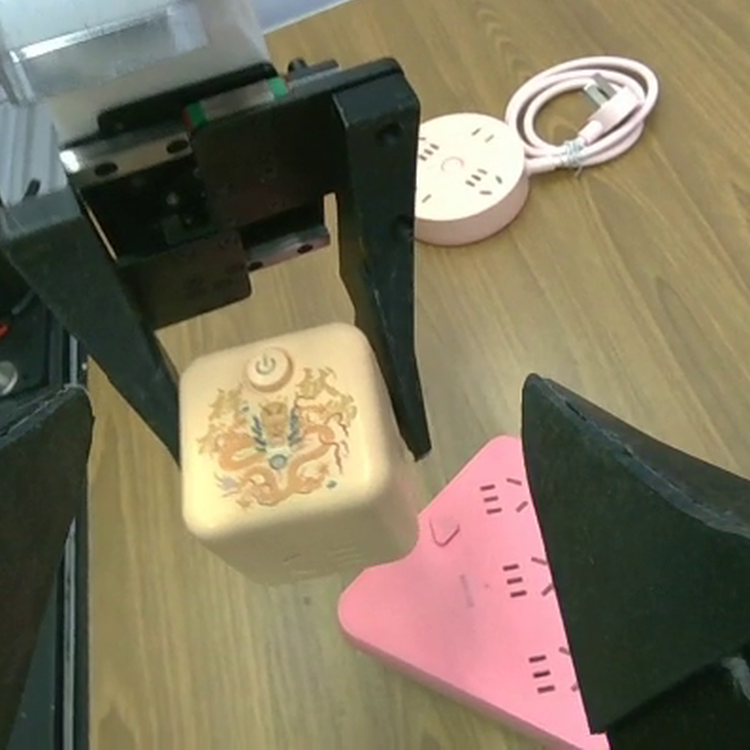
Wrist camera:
[request] To get to the beige cube socket, does the pink triangular socket strip need to travel up or down in the frame?
[reply] Up.
[request] Someone wants to drag the beige cube socket to the pink triangular socket strip. Do they drag it right or left in the picture?
[reply] Right.
[request] Does moving the pink triangular socket strip to where the beige cube socket is mean moving it farther from the camera or closer to the camera?
[reply] Closer.
[request] Do you think the beige cube socket is narrow enough for the gripper fingers if they open to 10 cm? Reply YES or NO.
[reply] YES.
